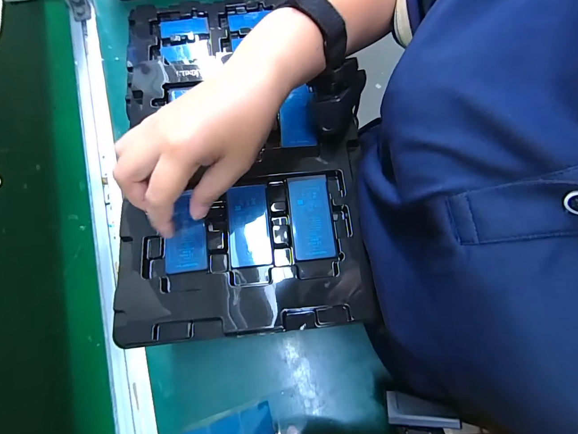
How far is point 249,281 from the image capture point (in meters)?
0.264

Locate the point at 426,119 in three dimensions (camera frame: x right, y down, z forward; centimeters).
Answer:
(7.4, -5.2, 16.8)

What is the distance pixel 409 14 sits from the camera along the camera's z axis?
24.9 cm

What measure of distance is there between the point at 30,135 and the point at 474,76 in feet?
1.911

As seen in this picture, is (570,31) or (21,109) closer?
(570,31)

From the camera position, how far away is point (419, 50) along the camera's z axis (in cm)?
17.5

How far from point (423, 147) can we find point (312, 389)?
31.6cm

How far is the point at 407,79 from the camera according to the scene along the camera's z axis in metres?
0.178

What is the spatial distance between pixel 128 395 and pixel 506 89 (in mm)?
458

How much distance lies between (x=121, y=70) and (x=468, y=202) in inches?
22.49

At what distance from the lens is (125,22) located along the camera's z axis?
0.554 meters

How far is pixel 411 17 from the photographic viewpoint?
0.814 ft

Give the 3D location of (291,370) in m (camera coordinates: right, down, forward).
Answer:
(0.003, 0.182, 0.379)

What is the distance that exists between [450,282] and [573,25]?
12.3cm

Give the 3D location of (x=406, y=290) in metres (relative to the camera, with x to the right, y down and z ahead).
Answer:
(0.076, 0.047, 0.205)

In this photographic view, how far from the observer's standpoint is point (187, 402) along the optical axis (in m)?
0.364

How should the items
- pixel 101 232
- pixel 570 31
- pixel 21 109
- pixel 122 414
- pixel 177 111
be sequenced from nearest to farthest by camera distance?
pixel 570 31
pixel 177 111
pixel 122 414
pixel 101 232
pixel 21 109

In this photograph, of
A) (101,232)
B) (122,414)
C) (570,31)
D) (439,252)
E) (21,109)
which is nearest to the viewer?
(570,31)

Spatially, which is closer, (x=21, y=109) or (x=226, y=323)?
(x=226, y=323)

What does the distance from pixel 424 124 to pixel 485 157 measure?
1.38 inches

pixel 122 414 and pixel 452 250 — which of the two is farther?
pixel 122 414

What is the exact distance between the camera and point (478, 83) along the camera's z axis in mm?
150

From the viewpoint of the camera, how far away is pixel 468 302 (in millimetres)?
157
